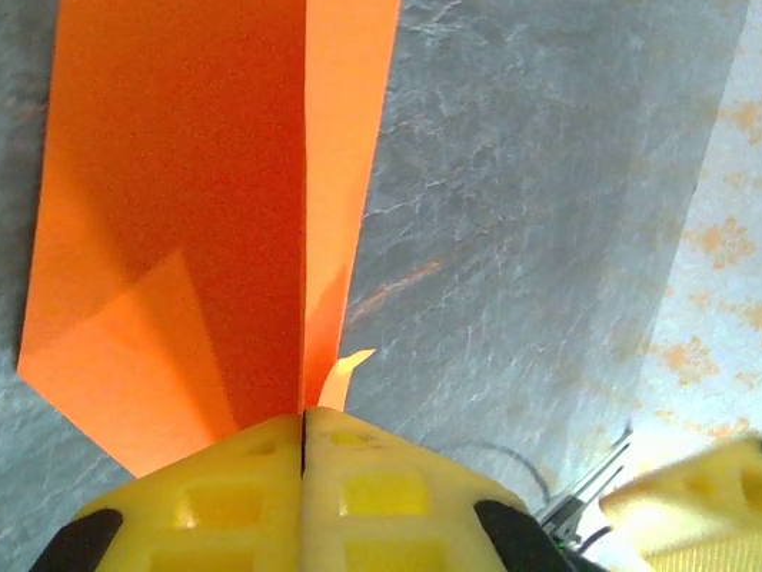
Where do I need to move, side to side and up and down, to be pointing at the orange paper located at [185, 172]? 1.0 inches left, then 1.3 inches up
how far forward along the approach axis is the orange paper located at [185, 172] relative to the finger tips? 1.5 inches
